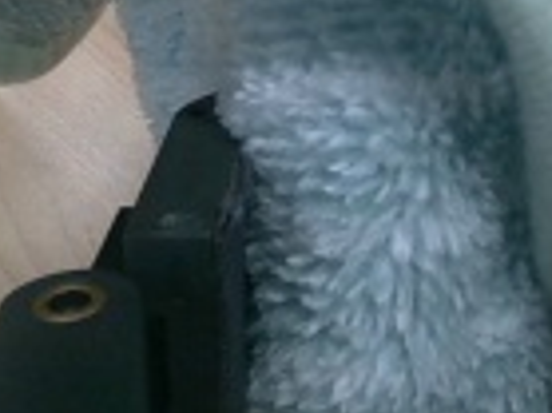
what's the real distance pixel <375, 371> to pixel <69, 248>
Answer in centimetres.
14 centimeters
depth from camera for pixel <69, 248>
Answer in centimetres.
Around 22 centimeters.
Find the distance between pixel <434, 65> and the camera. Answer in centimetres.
Around 8 centimeters.
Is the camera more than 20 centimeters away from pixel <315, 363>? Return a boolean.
False
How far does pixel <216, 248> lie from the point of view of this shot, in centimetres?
About 7 centimeters.
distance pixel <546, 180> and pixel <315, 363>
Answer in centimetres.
3 centimeters
